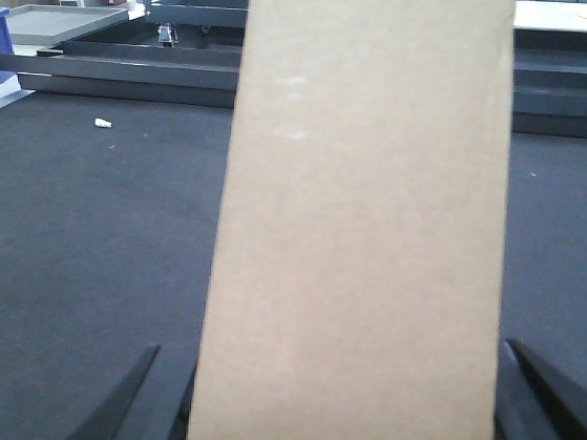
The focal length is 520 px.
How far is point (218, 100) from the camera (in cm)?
111.6
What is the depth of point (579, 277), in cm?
64.5
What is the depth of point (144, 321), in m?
0.572
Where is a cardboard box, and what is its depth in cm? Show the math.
Pixel: (357, 262)
Edges: (216, 244), (502, 260)
Size in pixels = sqrt((502 - 216)^2 + (260 - 244)^2) = 286 px
True size: about 4.6 cm
Distance from the camera = focal length * true size / size in pixels = 520 * 4.6 / 286 = 8.4 cm
